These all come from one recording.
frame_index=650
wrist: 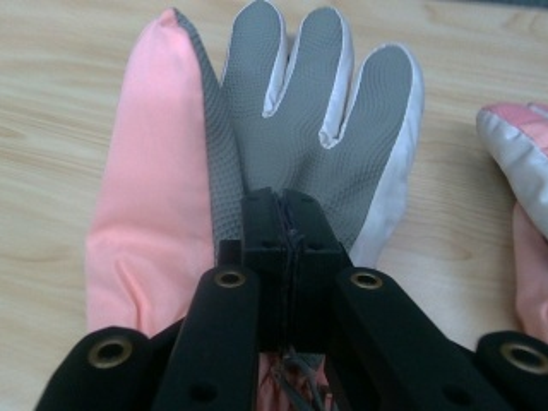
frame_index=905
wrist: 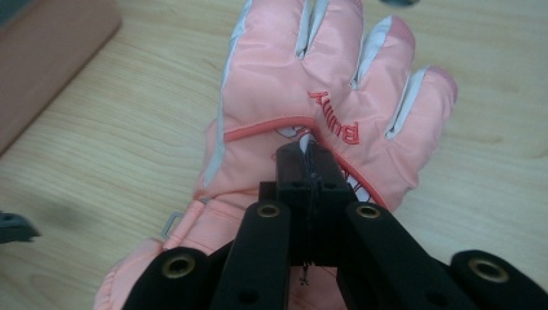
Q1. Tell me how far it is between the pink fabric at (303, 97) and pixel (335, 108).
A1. 0.017 m

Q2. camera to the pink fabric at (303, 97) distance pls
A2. 0.117 m

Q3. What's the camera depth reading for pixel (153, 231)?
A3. 0.207 m

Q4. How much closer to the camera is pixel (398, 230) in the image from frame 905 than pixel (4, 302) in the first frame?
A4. 0.105 m

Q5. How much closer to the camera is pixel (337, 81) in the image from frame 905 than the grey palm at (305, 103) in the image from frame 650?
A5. 0.035 m

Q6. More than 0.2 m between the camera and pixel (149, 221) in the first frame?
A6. no

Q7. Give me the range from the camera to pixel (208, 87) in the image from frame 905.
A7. 0.268 m

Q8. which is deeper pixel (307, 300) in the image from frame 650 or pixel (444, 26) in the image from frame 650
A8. pixel (444, 26) in the image from frame 650

